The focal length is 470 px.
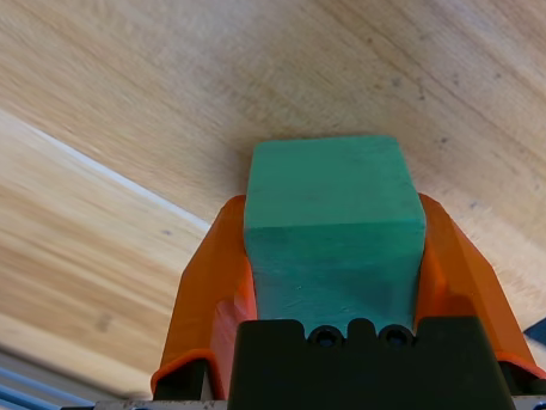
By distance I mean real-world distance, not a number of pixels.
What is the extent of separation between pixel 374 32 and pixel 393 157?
0.03m

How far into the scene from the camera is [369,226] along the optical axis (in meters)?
0.10

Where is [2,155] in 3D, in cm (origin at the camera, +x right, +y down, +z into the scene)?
(-8.4, -1.5, 15.1)

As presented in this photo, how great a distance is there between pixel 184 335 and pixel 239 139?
6.5 cm

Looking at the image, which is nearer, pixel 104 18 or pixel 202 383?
pixel 202 383

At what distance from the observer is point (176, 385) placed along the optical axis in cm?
8.7

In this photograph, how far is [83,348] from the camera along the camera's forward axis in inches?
8.15

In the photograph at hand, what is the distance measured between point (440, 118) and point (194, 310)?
8.5cm

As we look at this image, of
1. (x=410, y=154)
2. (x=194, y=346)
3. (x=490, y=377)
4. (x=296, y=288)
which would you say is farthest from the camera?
(x=410, y=154)

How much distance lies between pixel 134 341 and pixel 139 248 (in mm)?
54

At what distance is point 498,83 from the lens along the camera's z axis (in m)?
0.12

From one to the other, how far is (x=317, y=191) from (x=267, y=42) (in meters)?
0.04

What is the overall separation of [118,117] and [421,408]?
0.369ft

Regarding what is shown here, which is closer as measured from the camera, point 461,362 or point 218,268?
point 461,362

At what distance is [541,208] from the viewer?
0.15 metres

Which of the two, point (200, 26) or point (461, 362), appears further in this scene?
point (200, 26)

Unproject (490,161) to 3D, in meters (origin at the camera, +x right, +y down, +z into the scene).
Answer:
(0.066, -0.013, 0.138)

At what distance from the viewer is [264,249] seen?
0.11 m

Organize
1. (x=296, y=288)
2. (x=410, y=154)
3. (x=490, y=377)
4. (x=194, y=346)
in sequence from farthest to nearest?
(x=410, y=154) → (x=296, y=288) → (x=194, y=346) → (x=490, y=377)

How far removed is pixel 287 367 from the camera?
0.07 meters

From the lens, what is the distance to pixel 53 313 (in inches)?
7.67

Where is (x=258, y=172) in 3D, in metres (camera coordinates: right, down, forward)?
(-0.004, -0.008, 0.122)

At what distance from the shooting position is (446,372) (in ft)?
0.23
